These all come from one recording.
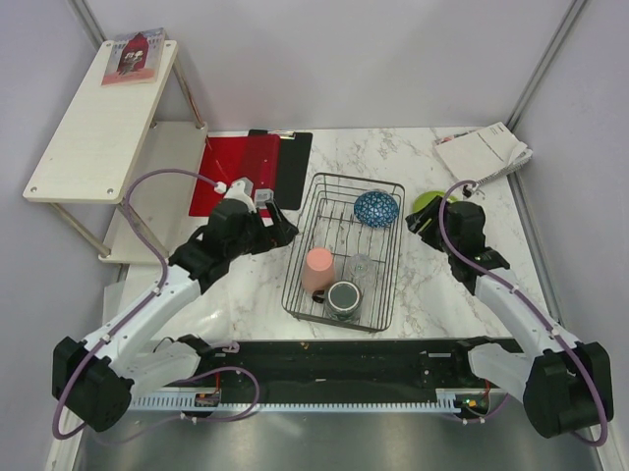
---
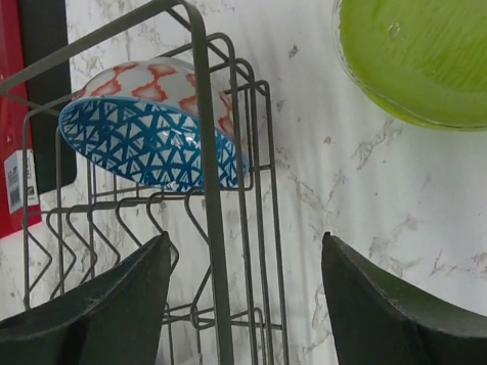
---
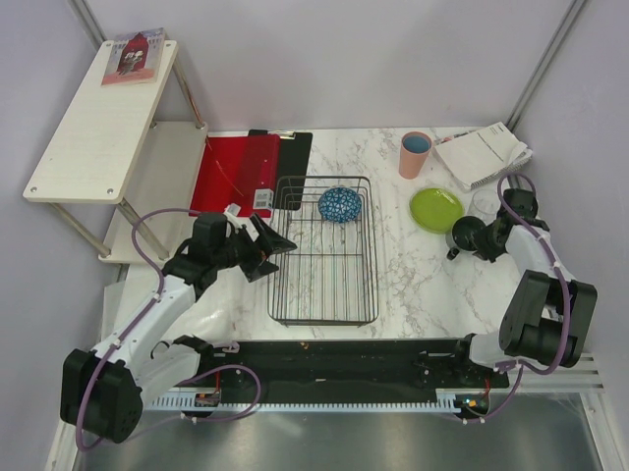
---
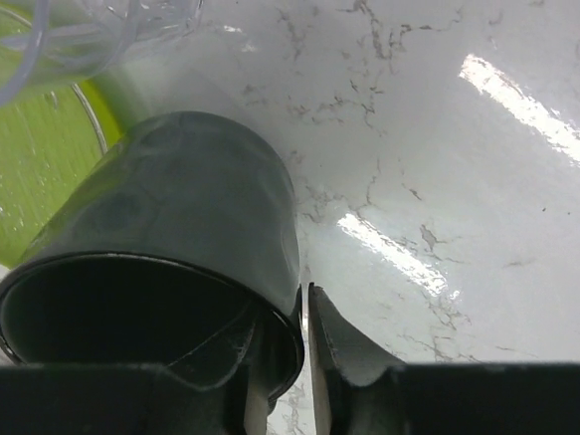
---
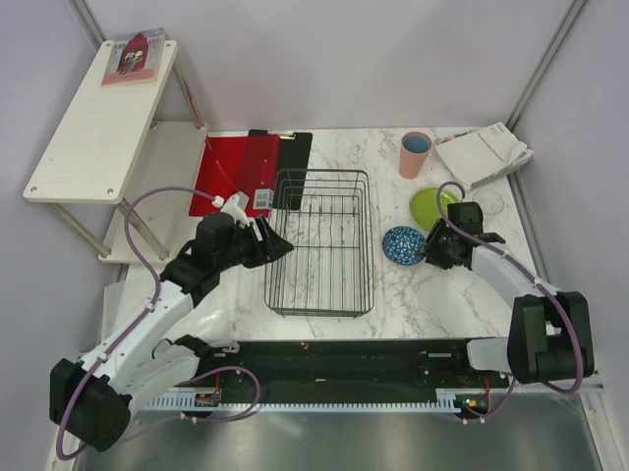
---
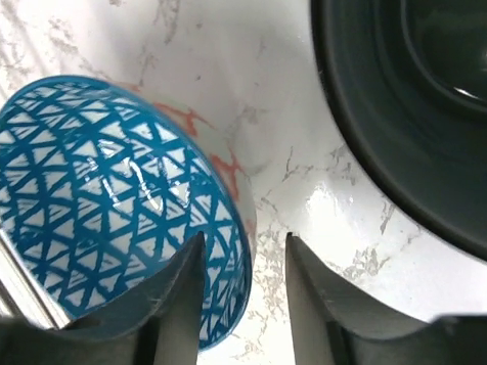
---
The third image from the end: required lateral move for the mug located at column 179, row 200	left
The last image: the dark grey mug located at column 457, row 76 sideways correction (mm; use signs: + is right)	72
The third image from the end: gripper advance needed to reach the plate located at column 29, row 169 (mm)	84
